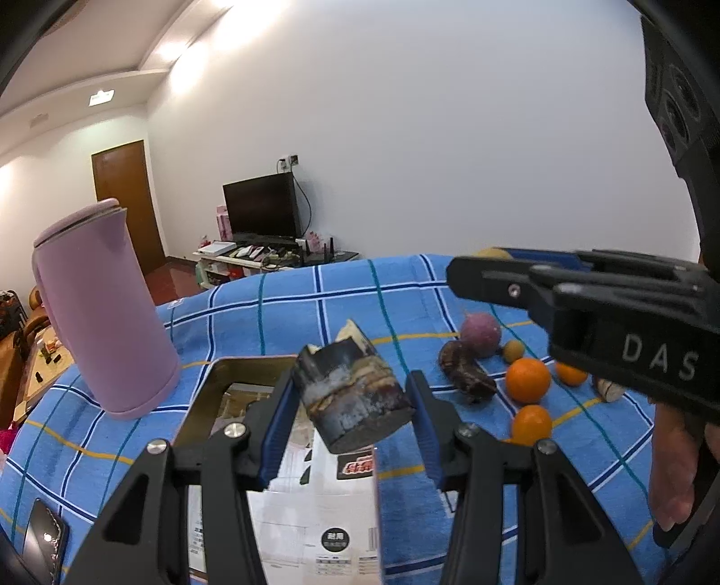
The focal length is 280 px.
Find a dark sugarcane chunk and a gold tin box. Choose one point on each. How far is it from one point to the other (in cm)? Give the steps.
Dark sugarcane chunk: pixel (353, 396), depth ≈ 8.8 cm
Gold tin box: pixel (234, 373), depth ≈ 25.4 cm
Offset across the image ≈ 12.5 cm
Depth offset = 25.4 - 8.8 = 16.6 cm
Total distance = √(offset across the image² + depth offset²) = √(12.5² + 16.6²) = 20.8 cm
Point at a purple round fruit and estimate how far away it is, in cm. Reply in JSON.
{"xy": [480, 334], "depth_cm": 26.4}
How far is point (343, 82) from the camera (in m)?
1.177
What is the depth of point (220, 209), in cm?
214.0
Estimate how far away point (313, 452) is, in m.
0.201
